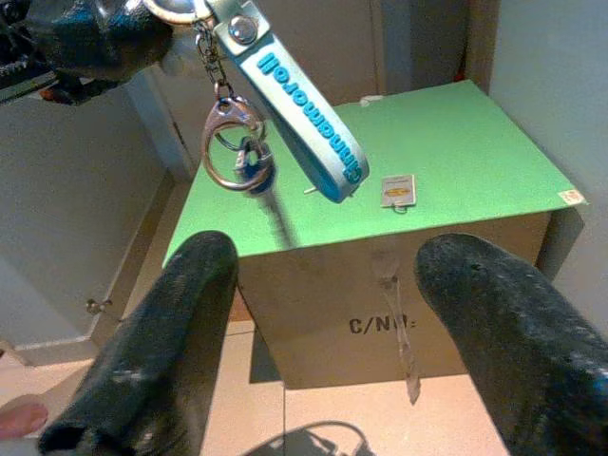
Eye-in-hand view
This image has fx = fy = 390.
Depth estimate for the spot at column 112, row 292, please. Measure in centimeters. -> 122.1 cm
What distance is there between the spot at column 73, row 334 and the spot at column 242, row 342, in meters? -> 0.497 m
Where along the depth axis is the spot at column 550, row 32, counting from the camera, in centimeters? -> 53.3 cm
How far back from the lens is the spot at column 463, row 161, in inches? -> 24.2 in
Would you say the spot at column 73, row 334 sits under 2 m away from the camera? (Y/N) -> Y
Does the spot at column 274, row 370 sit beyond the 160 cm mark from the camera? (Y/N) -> N
